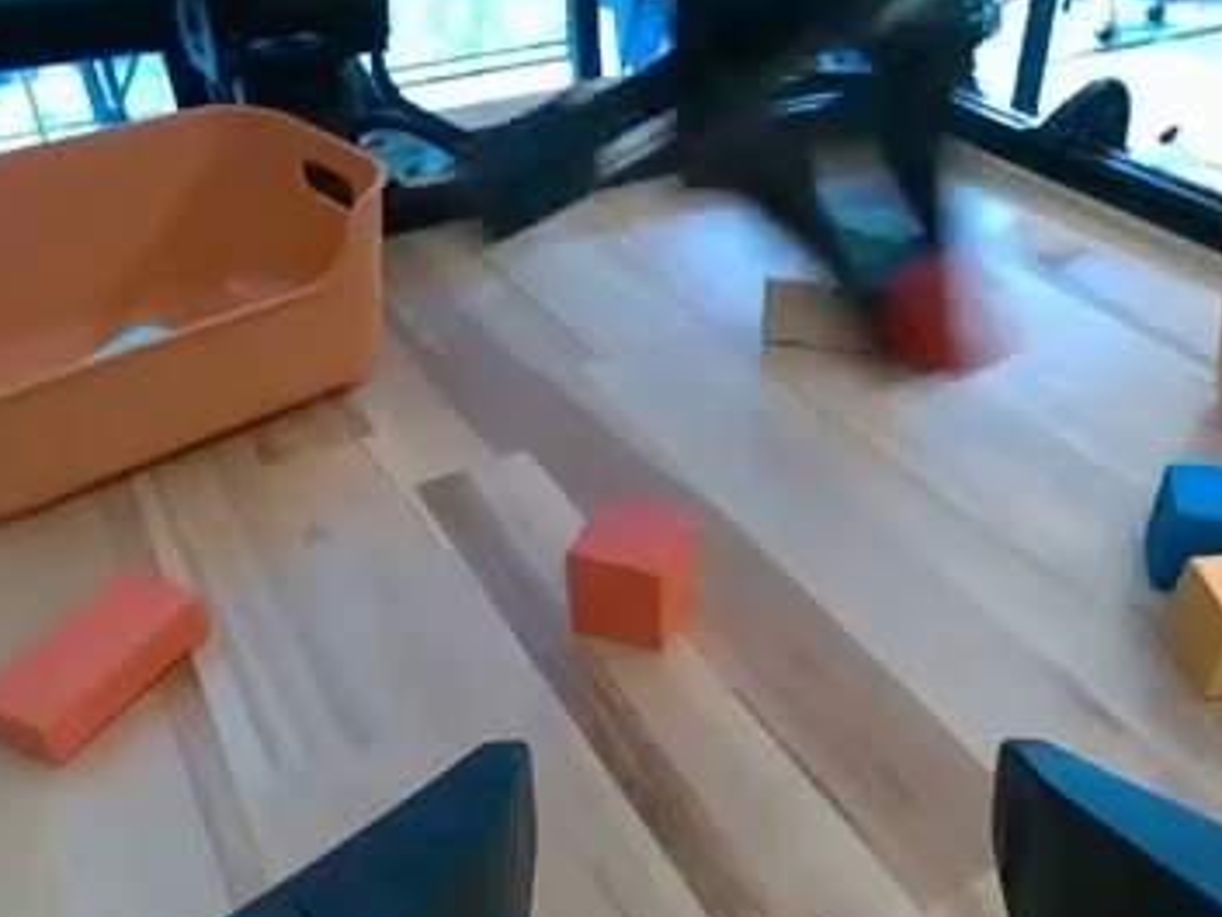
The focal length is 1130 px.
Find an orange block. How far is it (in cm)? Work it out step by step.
Location: (137, 626)
Edge pixels: (1, 742), (180, 589)
Span in the image = sqrt((180 - 1)^2 + (742 - 589)^2) = 235 px
Real span ≈ 6.3 cm
Depth = focal length * real span / span in the image = 1130 * 6.3 / 235 = 30.3 cm
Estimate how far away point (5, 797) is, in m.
0.295
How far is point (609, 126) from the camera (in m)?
0.244
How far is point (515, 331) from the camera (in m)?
0.493
